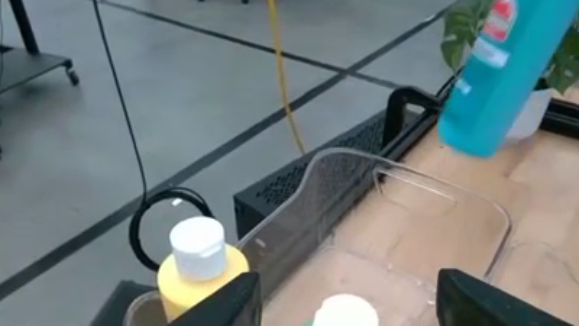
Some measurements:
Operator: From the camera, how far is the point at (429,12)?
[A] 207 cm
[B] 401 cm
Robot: [B] 401 cm
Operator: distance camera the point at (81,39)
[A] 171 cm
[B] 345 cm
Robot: [B] 345 cm
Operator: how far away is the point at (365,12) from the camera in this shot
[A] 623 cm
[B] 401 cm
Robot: [B] 401 cm
